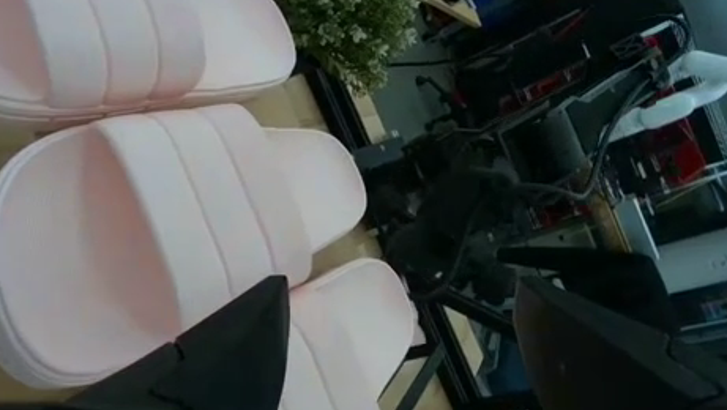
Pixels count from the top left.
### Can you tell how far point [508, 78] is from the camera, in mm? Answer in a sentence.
Looking through the camera, point [508, 78] is about 3925 millimetres away.

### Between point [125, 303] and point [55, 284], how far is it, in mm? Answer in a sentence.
Point [125, 303] lies at a distance from point [55, 284] of about 27 millimetres.

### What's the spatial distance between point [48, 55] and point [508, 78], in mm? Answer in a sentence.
Going straight from point [48, 55] to point [508, 78] covers 4037 millimetres.

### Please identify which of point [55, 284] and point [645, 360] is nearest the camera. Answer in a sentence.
Weighing point [55, 284] against point [645, 360] for camera distance, the nearer is point [645, 360].

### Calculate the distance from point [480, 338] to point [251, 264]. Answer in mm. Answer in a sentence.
distance from point [480, 338] to point [251, 264] is roughly 756 millimetres

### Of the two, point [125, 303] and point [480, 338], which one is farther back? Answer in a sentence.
Between point [480, 338] and point [125, 303], the one that lies farther from the camera is point [480, 338].

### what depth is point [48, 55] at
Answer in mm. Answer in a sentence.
Relative to the camera, point [48, 55] sits at a depth of 187 millimetres.

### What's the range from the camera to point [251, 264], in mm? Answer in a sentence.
Point [251, 264] sits 221 millimetres from the camera.

